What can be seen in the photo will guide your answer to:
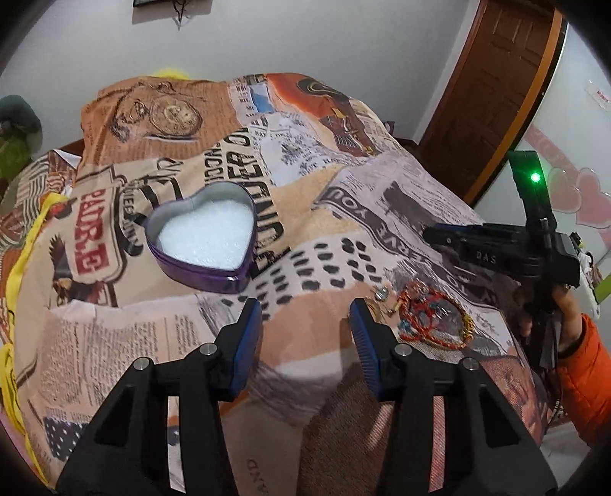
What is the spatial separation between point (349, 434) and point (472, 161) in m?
2.003

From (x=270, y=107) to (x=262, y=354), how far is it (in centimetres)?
61.7

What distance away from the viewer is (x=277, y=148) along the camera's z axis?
31.6 centimetres

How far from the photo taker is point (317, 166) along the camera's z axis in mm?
267

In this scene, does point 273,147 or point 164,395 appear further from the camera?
point 273,147

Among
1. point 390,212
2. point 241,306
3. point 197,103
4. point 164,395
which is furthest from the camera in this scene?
point 197,103

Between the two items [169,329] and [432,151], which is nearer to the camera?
[169,329]

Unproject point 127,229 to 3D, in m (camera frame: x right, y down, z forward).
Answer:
(-0.179, -0.016, 0.185)

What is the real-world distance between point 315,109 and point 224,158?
0.390 m

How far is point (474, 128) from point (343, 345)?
79.46 inches

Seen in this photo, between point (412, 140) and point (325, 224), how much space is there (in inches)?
89.65

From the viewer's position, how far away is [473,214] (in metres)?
0.302

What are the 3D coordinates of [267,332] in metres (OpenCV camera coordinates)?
(-0.024, 0.053, 0.135)

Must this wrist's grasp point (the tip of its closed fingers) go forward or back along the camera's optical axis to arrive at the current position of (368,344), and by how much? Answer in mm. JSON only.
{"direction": "back", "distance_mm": 48}

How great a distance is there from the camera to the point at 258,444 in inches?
3.33

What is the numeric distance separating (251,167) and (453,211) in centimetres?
28.8

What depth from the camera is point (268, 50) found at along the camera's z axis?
37.48 inches

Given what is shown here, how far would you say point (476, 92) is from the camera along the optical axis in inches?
46.28

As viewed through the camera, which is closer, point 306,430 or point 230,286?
point 306,430

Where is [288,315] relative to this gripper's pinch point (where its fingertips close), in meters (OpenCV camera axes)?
(-0.011, 0.008, 0.010)

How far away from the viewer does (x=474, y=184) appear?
0.973 m

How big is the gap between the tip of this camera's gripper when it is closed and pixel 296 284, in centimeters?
2.6

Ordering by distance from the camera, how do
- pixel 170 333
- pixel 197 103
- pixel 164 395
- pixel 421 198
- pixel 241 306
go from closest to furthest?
pixel 164 395 → pixel 170 333 → pixel 241 306 → pixel 421 198 → pixel 197 103

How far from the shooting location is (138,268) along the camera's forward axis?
17.4 cm

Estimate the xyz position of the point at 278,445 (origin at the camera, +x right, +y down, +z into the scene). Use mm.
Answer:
(-14, 98, 83)

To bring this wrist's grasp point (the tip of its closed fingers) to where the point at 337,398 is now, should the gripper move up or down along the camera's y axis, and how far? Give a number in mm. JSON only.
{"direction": "down", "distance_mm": 44}

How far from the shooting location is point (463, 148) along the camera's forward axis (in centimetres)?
147.1
